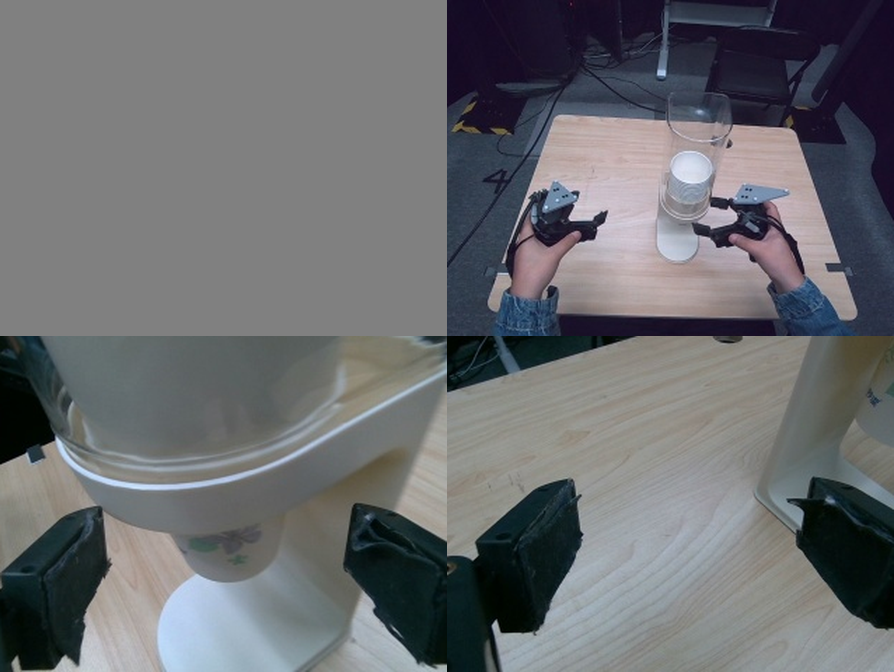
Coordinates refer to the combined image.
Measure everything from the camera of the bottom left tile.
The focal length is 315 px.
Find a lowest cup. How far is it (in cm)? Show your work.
Position in the image: (227, 554)
Edge pixels: (188, 561), (279, 545)
Span in pixels = sqrt((279 - 188)^2 + (561 - 545)^2) = 92 px
Actual span ≈ 4.1 cm
Depth = focal length * actual span / span in pixels = 315 * 4.1 / 92 = 14.0 cm
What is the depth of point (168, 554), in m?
0.292
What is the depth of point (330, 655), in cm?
20.9
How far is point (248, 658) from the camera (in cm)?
20.7
